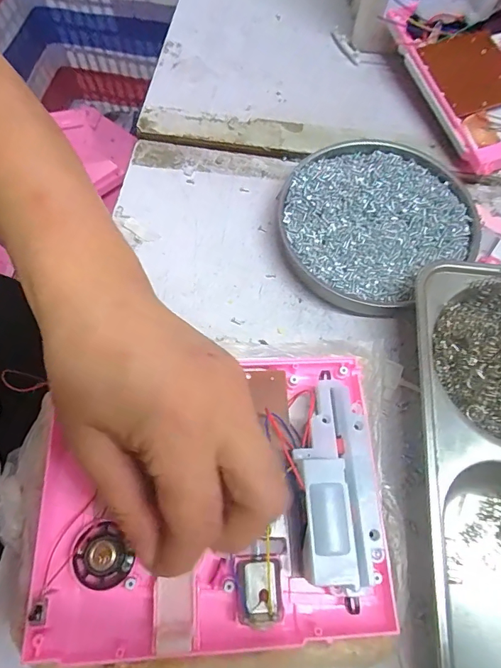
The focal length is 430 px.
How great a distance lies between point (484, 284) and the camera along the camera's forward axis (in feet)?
0.855

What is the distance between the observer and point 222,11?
411mm

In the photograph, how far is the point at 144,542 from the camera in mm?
176

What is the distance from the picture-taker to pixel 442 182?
314 millimetres

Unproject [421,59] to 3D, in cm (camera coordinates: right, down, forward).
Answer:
(13.8, -22.2, 34.7)

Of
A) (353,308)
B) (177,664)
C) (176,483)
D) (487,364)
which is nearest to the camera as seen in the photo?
(176,483)

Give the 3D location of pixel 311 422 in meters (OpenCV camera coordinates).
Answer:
(0.031, 0.045, 0.217)

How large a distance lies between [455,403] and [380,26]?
32.2cm

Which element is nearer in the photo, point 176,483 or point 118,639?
point 176,483

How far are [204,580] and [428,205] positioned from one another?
0.902 feet

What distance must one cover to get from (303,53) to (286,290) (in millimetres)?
232

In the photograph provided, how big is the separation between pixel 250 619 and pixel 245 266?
21.2 centimetres

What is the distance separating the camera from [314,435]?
0.700ft

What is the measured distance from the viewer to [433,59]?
347 millimetres

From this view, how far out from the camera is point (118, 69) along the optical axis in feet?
3.686

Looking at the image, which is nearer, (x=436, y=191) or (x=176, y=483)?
(x=176, y=483)

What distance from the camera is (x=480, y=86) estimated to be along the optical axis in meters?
0.349

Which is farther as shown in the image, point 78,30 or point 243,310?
point 78,30

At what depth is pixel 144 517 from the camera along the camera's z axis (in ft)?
0.572

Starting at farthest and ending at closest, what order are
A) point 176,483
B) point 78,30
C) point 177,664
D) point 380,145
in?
1. point 78,30
2. point 380,145
3. point 177,664
4. point 176,483

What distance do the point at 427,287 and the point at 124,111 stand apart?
4.135 ft

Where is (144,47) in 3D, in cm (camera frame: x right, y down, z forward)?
(-25.3, -68.4, 102.8)

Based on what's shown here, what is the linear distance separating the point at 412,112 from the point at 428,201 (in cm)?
10.7
